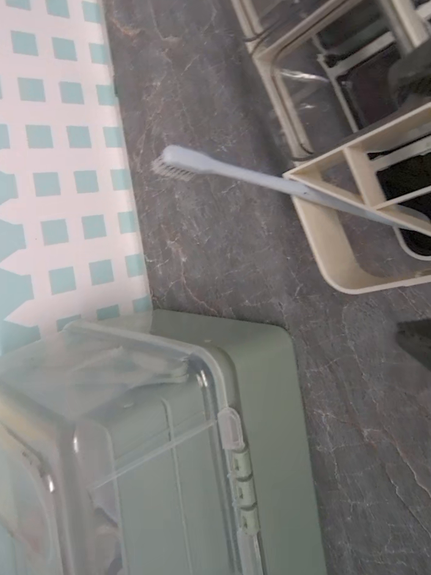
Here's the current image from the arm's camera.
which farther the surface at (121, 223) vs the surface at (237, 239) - the surface at (121, 223)
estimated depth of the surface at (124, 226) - 55 cm
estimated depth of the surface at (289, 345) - 38 cm
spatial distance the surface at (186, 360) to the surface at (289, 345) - 10 cm
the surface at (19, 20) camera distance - 45 cm
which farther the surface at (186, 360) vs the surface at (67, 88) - the surface at (67, 88)
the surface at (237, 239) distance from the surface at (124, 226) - 20 cm
